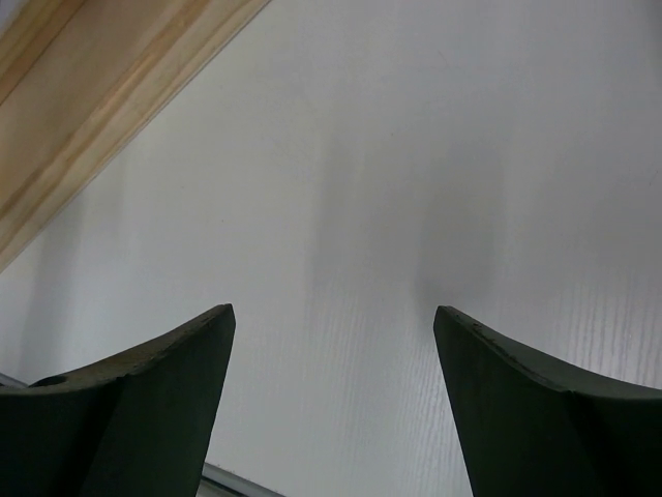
The distance between the lens and pixel <322, 383> is 361 mm.
The depth at the bare white table @ <333, 311> is 359 mm.
The 3D distance between pixel <322, 383> and the bare white table @ <333, 311> comes to 66 mm.
The distance from the camera to pixel <151, 234> comes out to 453 mm.
From where the picture was taken, pixel <142, 381> is about 85 mm away.
Between pixel <390, 227> and pixel <72, 396>, the nearer to the camera turns out to be pixel <72, 396>.
